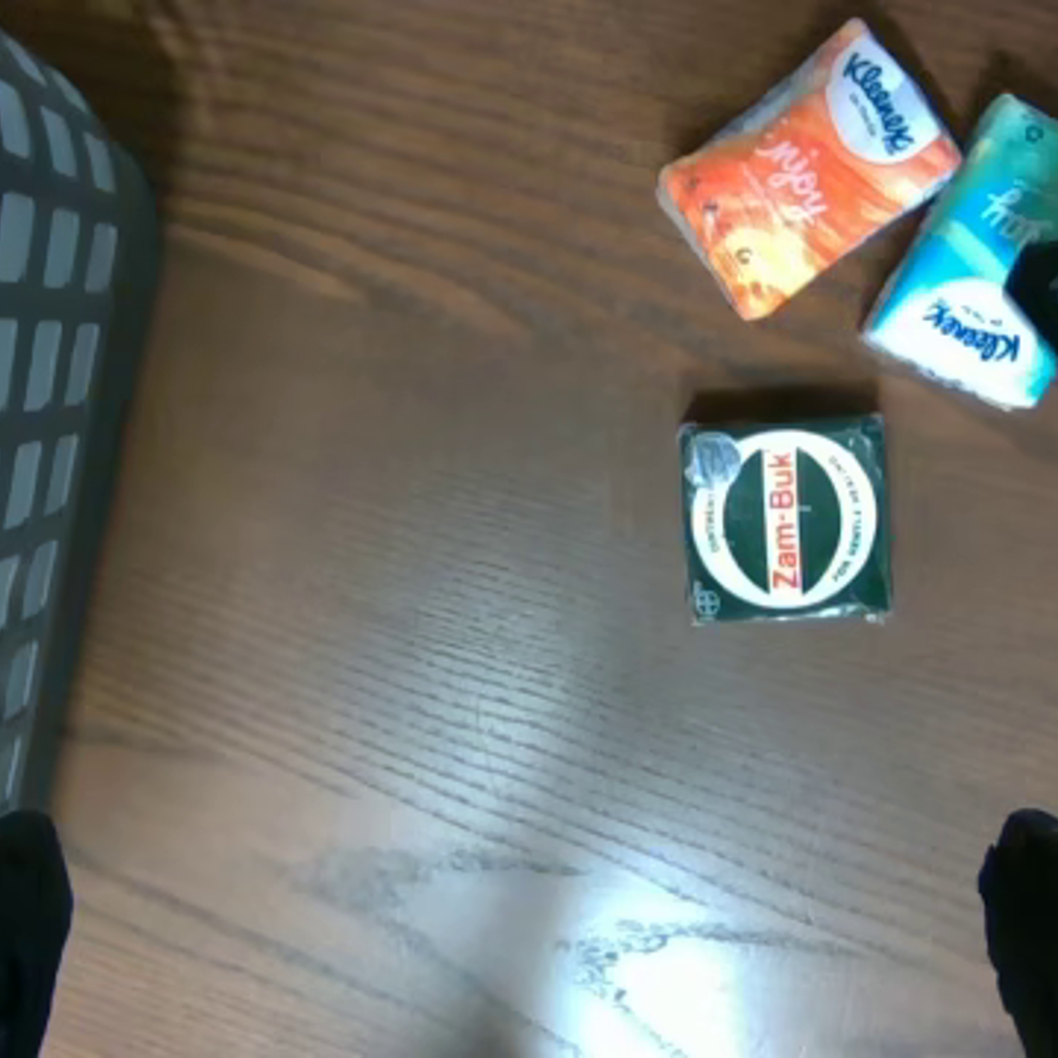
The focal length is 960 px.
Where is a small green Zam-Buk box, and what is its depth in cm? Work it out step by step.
Pixel: (786, 483)
Edges: (685, 525), (885, 518)
Size in the image = √((885 - 685)² + (525 - 518)²) = 200 px
Actual size ≈ 6.0 cm
Depth = focal length × actual size / size in the image = 960 × 6.0 / 200 = 28.8 cm
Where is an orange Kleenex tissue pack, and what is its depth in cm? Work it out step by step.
Pixel: (839, 151)
Edges: (696, 250), (917, 89)
Size in the image = √((917 - 696)² + (250 - 89)²) = 273 px
Actual size ≈ 7.5 cm
Depth = focal length × actual size / size in the image = 960 × 7.5 / 273 = 26.4 cm
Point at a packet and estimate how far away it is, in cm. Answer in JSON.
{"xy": [1047, 186], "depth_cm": 26.2}
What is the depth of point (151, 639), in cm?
36.6
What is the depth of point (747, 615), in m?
0.300
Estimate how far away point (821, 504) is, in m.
0.291
